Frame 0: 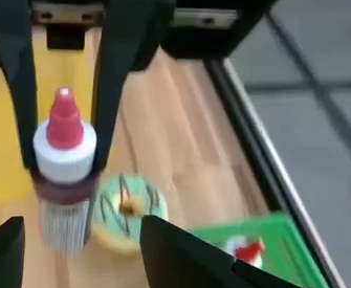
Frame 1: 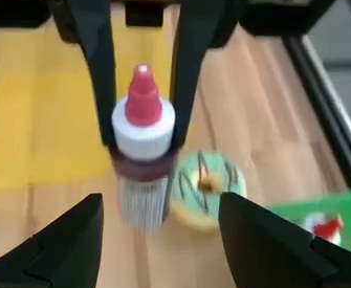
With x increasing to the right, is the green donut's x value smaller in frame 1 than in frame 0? no
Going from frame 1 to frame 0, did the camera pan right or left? right
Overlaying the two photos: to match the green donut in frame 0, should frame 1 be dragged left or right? left
